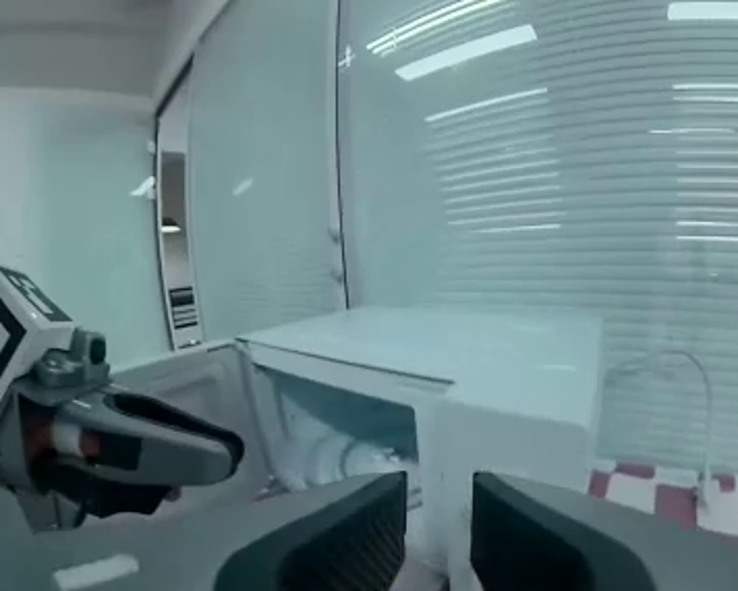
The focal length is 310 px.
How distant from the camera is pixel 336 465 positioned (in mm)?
462

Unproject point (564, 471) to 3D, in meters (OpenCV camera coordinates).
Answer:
(0.102, 0.095, 0.130)

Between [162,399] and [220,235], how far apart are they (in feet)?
3.433

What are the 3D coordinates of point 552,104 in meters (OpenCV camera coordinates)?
(0.287, -0.332, 0.427)

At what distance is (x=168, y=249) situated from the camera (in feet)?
7.307

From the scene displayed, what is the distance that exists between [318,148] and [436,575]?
3.002 feet

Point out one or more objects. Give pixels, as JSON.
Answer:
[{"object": "large window", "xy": [716, 110]}]

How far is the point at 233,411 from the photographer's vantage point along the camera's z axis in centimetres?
43.8

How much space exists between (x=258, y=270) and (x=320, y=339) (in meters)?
0.774

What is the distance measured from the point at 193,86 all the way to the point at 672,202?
2.017m

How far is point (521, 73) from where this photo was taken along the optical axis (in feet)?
1.490

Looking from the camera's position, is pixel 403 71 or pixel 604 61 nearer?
pixel 604 61

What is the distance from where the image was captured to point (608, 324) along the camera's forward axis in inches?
15.84

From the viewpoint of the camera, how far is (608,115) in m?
0.367

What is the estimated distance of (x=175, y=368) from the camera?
1.276 ft

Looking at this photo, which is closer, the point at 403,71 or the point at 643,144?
the point at 643,144

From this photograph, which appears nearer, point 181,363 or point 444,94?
point 181,363

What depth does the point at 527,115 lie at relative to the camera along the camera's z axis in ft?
1.505
